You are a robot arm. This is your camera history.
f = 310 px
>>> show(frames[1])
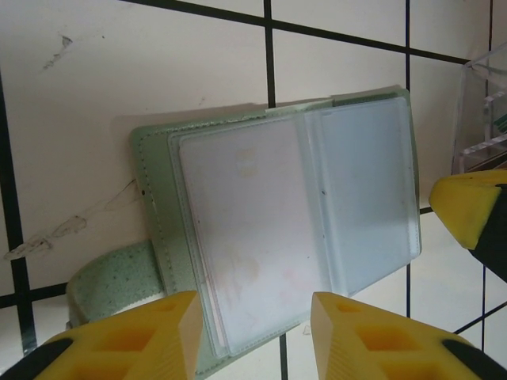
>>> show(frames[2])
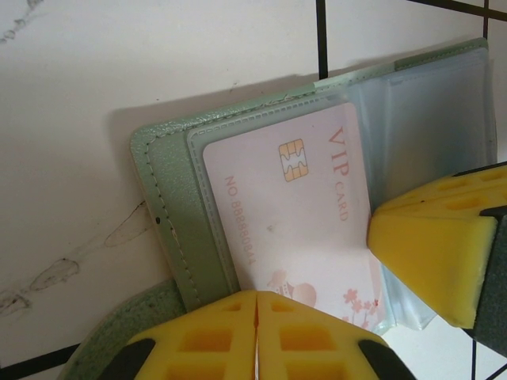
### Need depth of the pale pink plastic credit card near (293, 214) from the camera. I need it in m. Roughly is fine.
0.10 m.

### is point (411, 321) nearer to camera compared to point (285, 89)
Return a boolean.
False

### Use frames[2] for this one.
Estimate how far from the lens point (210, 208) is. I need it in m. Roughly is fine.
0.09 m.

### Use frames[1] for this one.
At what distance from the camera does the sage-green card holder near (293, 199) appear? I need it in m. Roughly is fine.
0.15 m.

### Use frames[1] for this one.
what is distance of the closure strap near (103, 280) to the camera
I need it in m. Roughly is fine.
0.11 m.

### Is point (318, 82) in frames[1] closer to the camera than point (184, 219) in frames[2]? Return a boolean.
False

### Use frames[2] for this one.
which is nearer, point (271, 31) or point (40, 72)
Point (40, 72).

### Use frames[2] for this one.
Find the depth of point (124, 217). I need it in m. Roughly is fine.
0.08 m.

